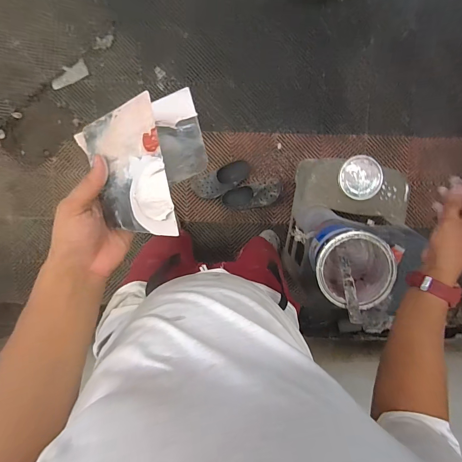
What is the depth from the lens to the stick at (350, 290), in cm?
70.1
